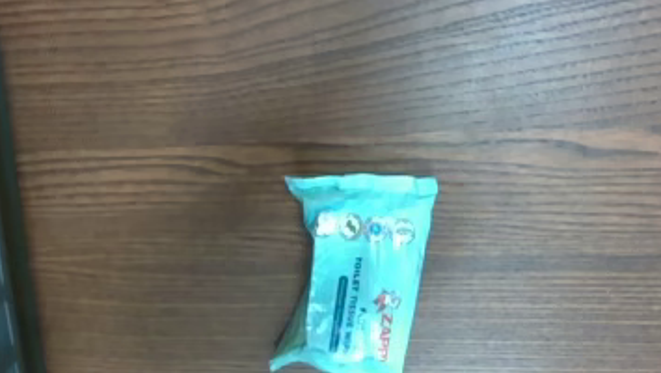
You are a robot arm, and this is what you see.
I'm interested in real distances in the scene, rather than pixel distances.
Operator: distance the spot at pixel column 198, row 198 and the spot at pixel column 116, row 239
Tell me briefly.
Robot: Around 5.9 cm.
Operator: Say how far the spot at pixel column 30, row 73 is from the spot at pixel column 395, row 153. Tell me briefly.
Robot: Straight line: 22.2 cm.
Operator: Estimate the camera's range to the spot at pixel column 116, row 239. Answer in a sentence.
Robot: The camera is 37.6 cm from the spot at pixel column 116, row 239.
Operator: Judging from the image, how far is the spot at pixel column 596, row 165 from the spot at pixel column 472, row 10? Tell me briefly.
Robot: Best guess: 11.1 cm.
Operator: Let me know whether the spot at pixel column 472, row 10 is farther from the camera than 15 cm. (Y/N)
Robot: Y
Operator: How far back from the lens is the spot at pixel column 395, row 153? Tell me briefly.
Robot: Depth: 34.9 cm.
